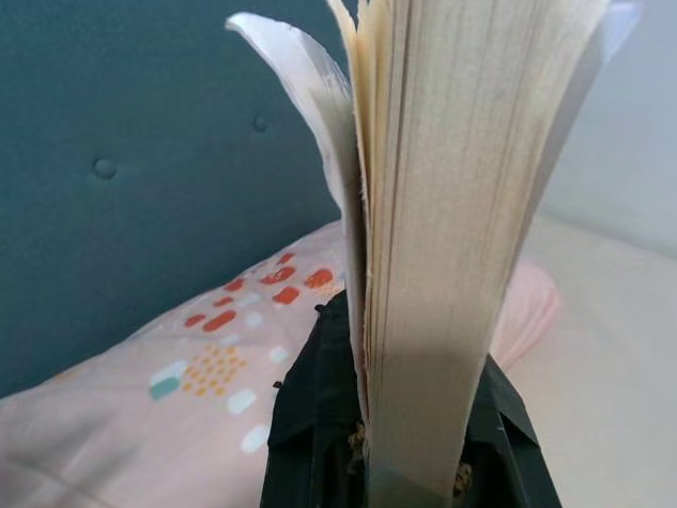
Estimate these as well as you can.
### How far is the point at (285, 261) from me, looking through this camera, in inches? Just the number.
21.1

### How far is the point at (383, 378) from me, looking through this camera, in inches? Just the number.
2.4

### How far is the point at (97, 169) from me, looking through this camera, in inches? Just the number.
18.1

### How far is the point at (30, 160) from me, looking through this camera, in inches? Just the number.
16.3

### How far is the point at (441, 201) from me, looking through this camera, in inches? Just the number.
2.2

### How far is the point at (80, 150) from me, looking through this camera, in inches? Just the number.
17.4

